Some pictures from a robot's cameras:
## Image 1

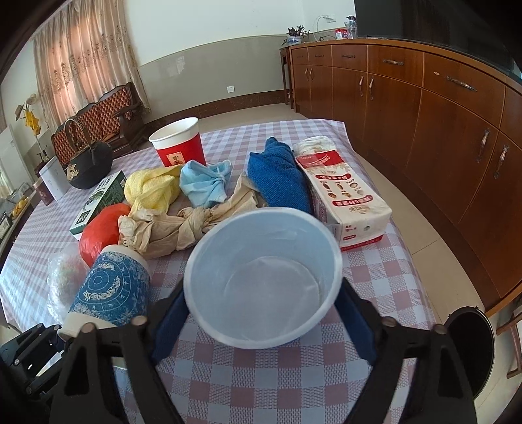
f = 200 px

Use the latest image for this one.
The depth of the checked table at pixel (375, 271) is 137 millimeters.
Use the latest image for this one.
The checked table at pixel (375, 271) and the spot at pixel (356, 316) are 77 millimeters apart.
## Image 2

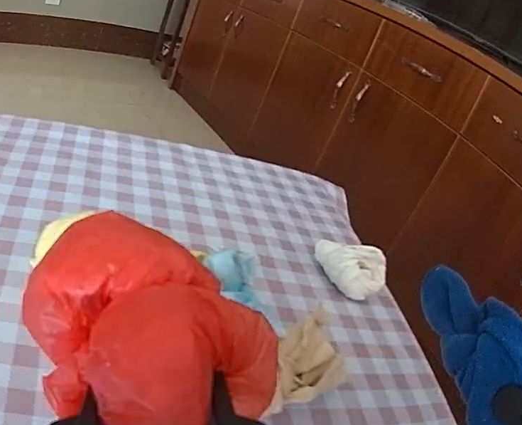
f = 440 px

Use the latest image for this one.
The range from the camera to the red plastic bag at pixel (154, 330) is 94 millimeters.
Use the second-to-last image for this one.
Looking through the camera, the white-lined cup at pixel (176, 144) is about 208 millimeters away.
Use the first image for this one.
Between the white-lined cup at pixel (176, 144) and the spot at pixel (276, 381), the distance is 248 millimeters.
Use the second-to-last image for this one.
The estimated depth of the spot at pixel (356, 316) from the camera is 76 millimeters.
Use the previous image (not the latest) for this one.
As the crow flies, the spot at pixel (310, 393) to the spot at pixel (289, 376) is 18 millimeters.
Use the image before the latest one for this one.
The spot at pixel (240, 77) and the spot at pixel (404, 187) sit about 2204 millimeters from each other.
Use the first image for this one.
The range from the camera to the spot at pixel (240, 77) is 1950 millimeters.
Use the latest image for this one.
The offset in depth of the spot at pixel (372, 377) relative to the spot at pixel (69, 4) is -1846 millimeters.
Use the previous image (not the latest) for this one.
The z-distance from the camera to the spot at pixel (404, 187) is 817 millimeters.
